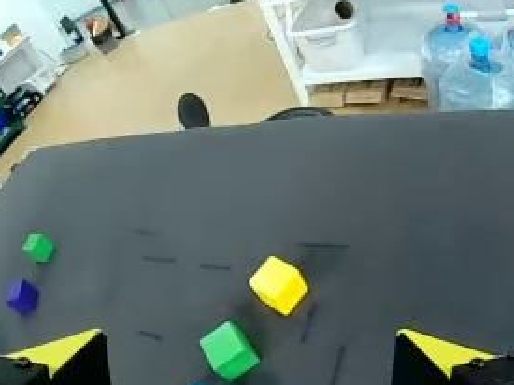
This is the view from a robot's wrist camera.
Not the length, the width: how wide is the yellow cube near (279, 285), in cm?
4.2 cm
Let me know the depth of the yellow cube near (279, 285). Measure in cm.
29.7 cm
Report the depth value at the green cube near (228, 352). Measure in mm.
274 mm
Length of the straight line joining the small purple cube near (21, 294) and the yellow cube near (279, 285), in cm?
34.6 cm
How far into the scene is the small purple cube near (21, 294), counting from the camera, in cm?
42.2 cm
